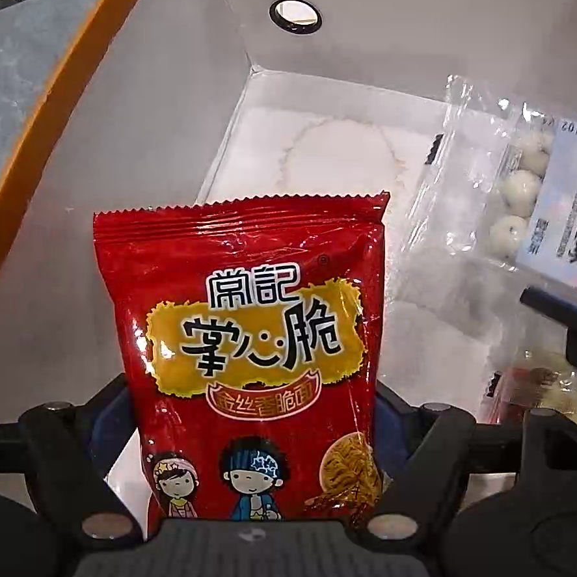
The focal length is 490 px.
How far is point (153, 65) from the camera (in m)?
0.156
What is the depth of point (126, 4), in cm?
13.1
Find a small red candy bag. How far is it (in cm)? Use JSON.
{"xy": [250, 306], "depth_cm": 12.1}
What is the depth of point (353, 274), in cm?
12.2
